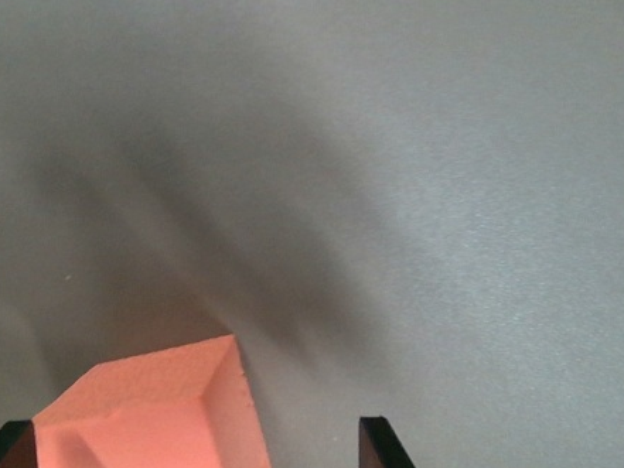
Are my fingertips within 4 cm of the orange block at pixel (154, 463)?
Yep

